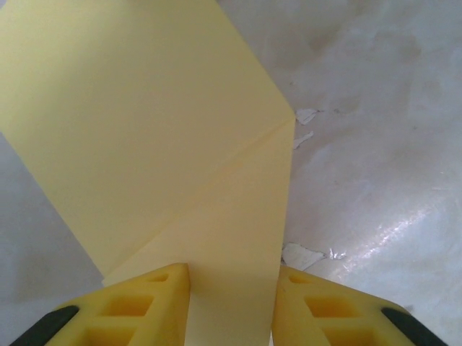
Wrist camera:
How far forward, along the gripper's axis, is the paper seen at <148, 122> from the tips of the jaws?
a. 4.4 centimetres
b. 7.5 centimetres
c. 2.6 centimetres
a
